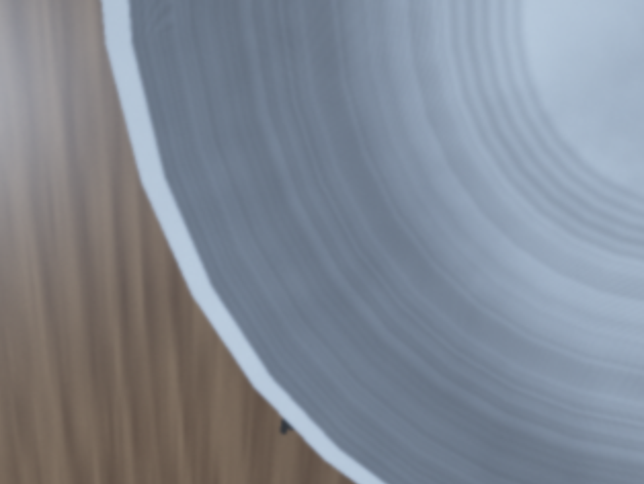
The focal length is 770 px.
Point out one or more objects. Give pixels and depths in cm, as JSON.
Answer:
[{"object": "bowl", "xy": [636, 148], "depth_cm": 14.2}]

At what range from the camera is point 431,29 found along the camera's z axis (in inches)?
5.26

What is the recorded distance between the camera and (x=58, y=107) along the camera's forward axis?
149 millimetres

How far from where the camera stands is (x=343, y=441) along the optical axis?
11.7cm

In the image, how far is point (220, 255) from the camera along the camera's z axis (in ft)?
0.358

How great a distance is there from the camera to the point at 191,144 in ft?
0.350

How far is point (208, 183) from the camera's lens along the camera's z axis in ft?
0.359
